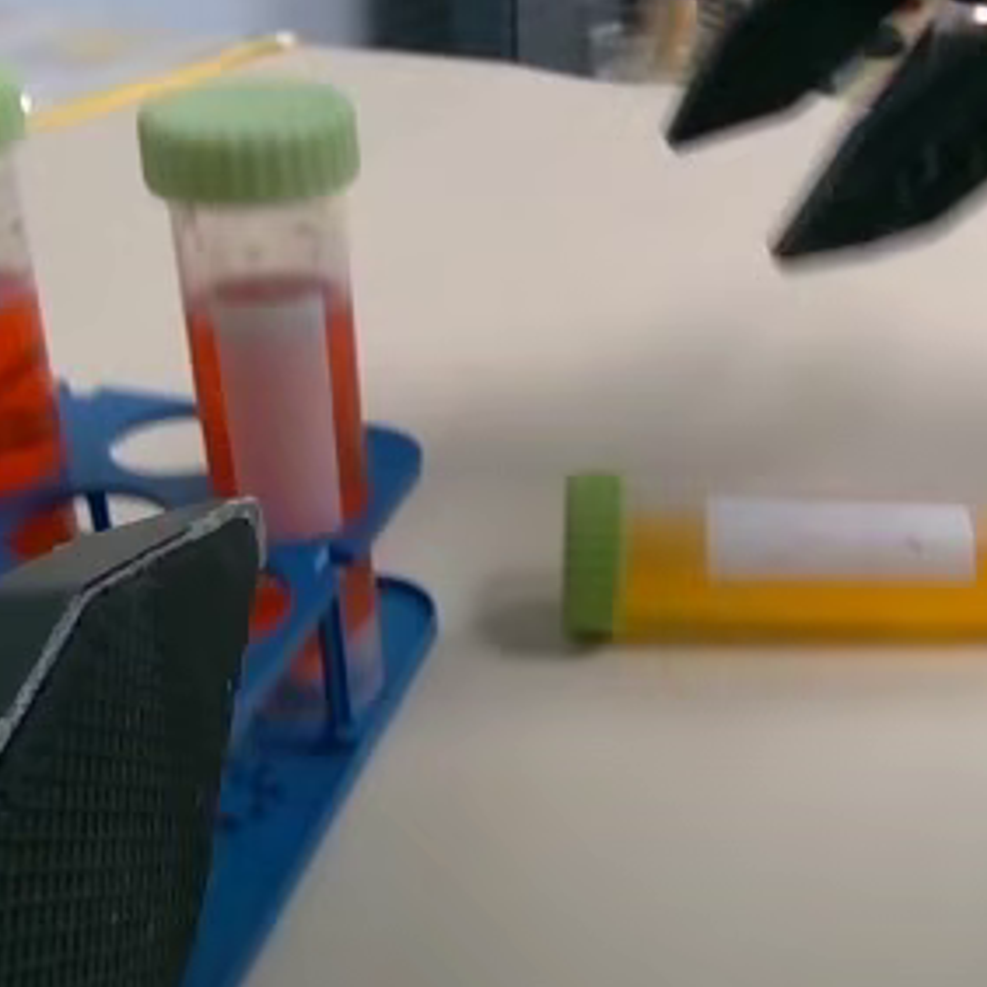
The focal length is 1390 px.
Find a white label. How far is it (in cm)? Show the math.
Pixel: (757, 540)
Edge pixels: (708, 538), (974, 542)
Size in the image = sqrt((974 - 708)^2 + (542 - 538)^2) = 266 px
Physical size: about 5.6 cm
Depth = focal length * physical size / size in the image = 1390 * 5.6 / 266 = 29.3 cm
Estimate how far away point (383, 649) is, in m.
0.279
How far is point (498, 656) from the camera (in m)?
0.286
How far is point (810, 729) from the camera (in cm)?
26.9
